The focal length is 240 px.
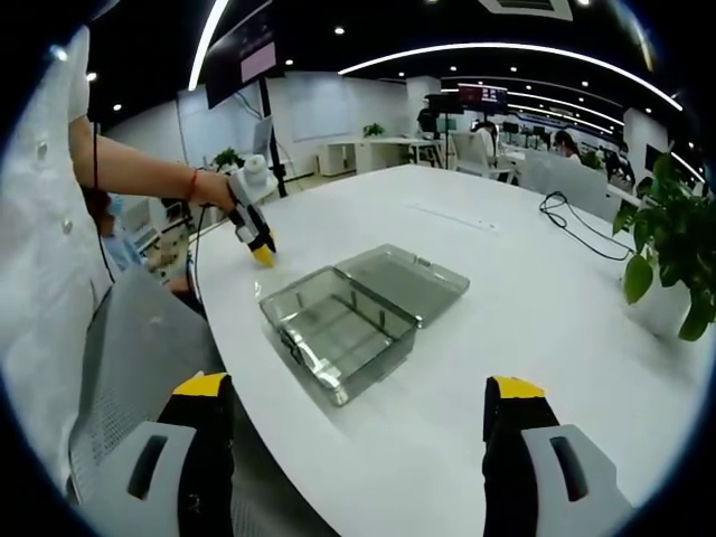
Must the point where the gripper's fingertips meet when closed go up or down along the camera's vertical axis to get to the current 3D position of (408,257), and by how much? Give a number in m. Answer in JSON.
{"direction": "up", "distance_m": 0.087}

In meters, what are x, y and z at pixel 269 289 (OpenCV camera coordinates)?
(-0.152, 0.026, 0.380)

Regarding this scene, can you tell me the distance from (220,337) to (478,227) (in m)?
0.567

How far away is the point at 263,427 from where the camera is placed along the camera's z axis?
7.31 inches

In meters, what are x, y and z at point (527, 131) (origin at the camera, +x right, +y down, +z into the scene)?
(4.504, -3.811, 4.250)

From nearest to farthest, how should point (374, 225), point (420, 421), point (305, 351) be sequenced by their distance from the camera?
point (420, 421) → point (305, 351) → point (374, 225)

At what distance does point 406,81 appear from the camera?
4.586m

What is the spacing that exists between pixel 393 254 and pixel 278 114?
5.316 meters

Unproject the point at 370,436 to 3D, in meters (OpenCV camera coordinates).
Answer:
(0.011, 0.147, 0.178)

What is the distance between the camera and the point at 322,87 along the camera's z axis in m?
4.234

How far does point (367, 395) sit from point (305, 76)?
19.874 feet

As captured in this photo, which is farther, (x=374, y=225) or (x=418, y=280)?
(x=374, y=225)

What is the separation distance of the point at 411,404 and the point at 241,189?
1.261ft

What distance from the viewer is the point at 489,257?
399 mm

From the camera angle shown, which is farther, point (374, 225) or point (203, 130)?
point (203, 130)

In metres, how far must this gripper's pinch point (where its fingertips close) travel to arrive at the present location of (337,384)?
0.068

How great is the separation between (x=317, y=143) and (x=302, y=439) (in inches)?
222.23

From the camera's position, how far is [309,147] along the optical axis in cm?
472.7

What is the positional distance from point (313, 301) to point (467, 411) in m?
0.246

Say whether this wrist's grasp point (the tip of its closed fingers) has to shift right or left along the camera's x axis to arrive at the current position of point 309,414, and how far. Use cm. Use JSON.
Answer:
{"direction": "left", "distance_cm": 5.3}

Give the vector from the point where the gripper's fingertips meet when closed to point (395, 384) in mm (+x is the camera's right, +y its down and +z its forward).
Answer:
(34, 51, 98)

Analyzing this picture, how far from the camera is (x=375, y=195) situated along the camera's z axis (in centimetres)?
76.7

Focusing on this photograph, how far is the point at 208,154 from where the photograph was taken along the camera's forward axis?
366.7 cm

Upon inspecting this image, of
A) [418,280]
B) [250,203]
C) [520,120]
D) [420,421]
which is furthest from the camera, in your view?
[520,120]

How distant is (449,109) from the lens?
286.5 centimetres

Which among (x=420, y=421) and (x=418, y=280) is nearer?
(x=420, y=421)

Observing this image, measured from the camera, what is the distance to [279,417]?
19.7cm
